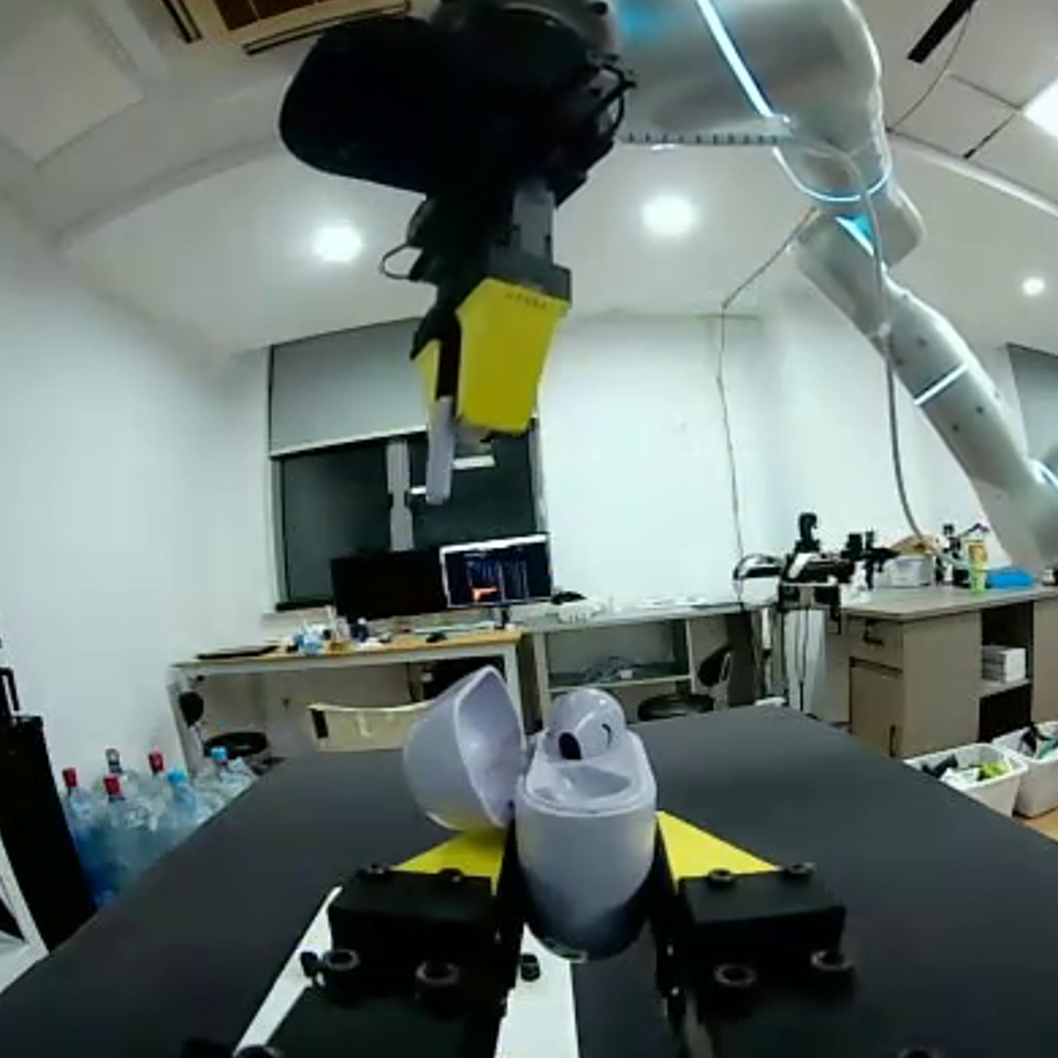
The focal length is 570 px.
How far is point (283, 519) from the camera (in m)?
2.987
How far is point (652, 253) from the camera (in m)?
2.348
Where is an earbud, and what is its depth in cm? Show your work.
Pixel: (584, 728)
Endpoints: (549, 724), (625, 724)
Apparent span = 625 − 549 = 76 px
Real span ≈ 1.5 cm
Depth = focal length × real span ÷ apparent span = 570 × 1.5 ÷ 76 = 11.2 cm
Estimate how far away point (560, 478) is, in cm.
290.4
